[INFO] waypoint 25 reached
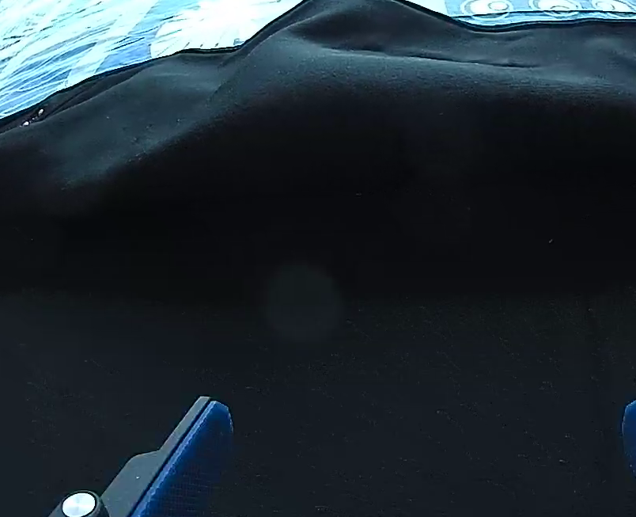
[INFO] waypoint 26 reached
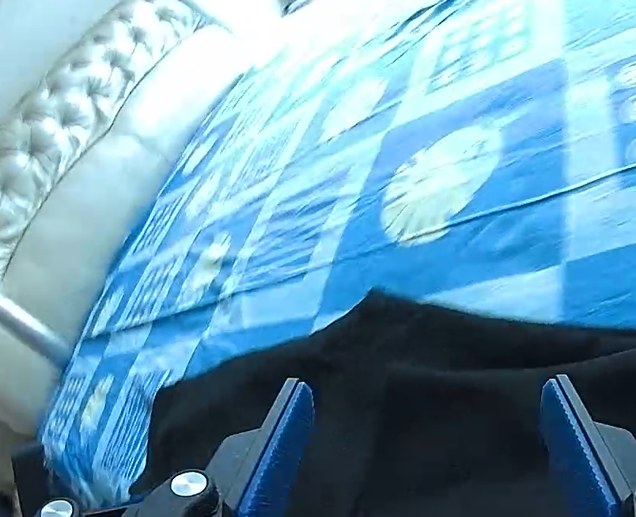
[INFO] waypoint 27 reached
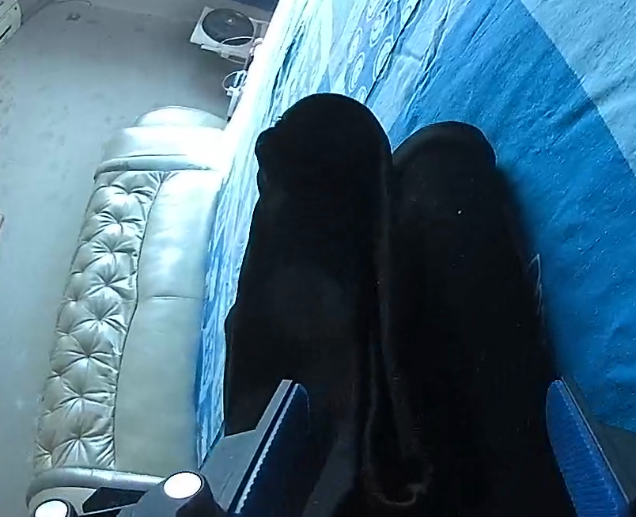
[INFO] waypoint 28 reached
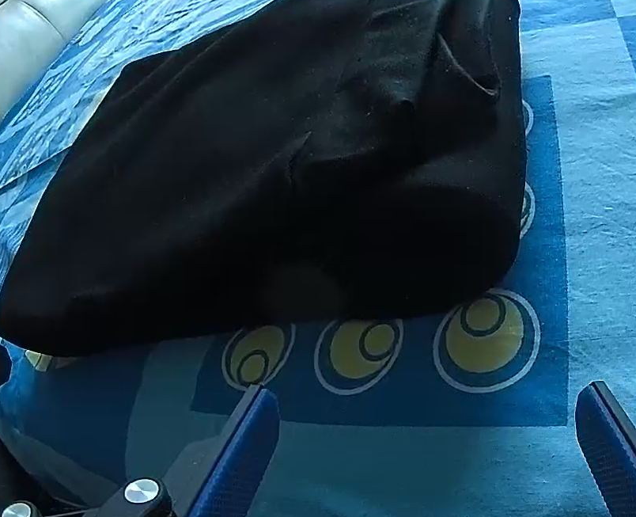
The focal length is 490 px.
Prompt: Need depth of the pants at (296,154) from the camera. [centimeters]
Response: The pants at (296,154) lies at roughly 16.2 cm from the camera.

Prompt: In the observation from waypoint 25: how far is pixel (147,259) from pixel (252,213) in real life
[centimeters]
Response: The estimated distance from pixel (147,259) to pixel (252,213) is 4.8 cm.

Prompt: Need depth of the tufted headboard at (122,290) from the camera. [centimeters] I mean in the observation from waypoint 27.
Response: The distance between the lens and the tufted headboard at (122,290) is 164.4 cm.

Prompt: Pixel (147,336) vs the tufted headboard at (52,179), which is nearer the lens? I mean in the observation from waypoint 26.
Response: Depth-wise, of pixel (147,336) and the tufted headboard at (52,179), the nearer is pixel (147,336).

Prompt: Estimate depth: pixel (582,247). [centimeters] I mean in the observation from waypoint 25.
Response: The depth of pixel (582,247) is 15.1 cm.

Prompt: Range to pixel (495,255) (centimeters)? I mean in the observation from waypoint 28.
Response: The camera sees pixel (495,255) at a depth of 14.2 cm.

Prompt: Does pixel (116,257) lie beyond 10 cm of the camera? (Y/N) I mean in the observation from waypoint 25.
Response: Y.

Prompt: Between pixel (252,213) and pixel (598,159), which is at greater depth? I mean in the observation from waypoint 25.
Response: Measured from the camera, the farther of pixel (252,213) and pixel (598,159) is pixel (252,213).

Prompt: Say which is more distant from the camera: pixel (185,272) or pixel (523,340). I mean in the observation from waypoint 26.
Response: As for pixel (185,272) and pixel (523,340), the farther away is pixel (185,272).

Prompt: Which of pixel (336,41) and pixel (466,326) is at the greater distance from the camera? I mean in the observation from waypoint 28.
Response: Ranking pixel (336,41) and pixel (466,326) by depth, the farther comes out as pixel (336,41).

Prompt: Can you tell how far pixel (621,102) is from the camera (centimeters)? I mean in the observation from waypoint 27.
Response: The z-distance from the camera to pixel (621,102) is 11.5 cm.

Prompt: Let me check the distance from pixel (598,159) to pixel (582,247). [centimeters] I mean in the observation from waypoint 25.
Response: The distance from pixel (598,159) to pixel (582,247) is 3.7 cm.

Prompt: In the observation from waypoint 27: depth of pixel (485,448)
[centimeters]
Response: Pixel (485,448) lies at roughly 12.3 cm from the camera.

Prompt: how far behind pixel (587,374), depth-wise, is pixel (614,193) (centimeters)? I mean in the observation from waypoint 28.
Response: Pixel (614,193) sits deeper in the scene than pixel (587,374), by 2.6 cm.

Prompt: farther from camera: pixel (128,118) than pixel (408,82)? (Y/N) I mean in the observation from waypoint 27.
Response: Y.

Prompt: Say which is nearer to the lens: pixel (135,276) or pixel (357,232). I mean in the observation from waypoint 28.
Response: Checking pixel (135,276) against pixel (357,232), the one with less depth is pixel (357,232).

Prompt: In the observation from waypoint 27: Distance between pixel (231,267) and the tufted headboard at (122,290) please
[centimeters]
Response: Between pixel (231,267) and the tufted headboard at (122,290), the distance is 74.1 cm.

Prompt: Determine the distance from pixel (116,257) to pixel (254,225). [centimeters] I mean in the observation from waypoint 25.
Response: Between pixel (116,257) and pixel (254,225), the distance is 6.3 cm.

